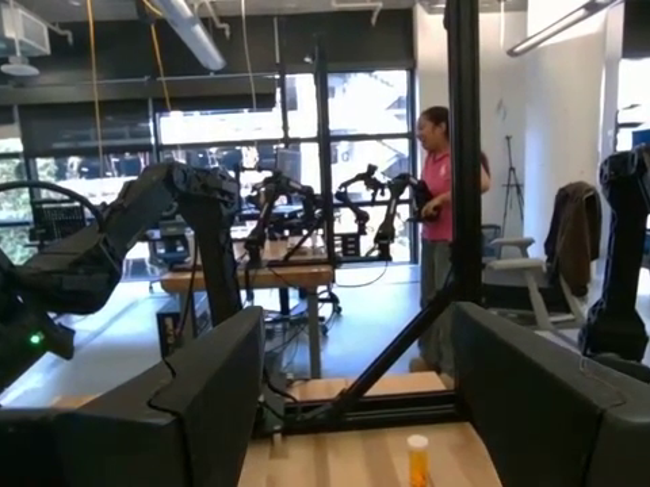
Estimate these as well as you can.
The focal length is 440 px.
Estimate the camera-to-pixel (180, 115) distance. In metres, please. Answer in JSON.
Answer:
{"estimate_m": 4.4}
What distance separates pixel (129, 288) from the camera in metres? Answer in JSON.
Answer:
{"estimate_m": 4.6}
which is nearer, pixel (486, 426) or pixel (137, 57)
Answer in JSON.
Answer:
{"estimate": "pixel (486, 426)"}
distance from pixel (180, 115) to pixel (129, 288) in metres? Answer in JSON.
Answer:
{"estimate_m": 1.9}
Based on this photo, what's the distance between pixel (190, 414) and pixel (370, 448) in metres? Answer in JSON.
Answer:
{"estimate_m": 0.7}
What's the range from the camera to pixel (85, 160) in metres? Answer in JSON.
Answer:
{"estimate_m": 4.4}
